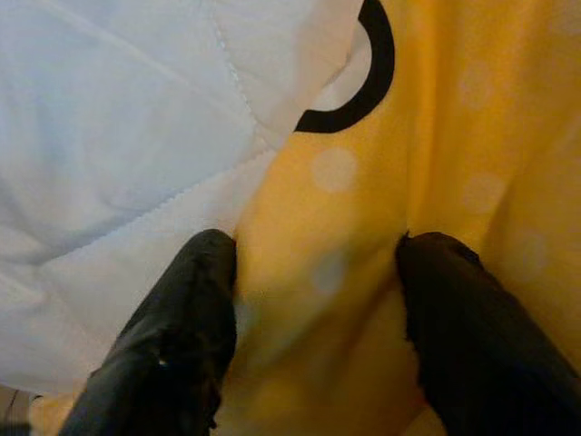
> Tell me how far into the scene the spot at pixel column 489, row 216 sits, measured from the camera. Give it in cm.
9.5cm.
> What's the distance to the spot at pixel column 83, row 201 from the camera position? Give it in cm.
Around 10.3cm.
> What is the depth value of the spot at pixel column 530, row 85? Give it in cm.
Estimated at 8.7cm.
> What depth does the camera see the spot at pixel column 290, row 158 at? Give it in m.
It's roughly 0.092m from the lens.
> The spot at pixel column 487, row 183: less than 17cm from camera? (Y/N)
Y.
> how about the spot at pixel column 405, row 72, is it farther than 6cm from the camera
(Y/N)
Y.
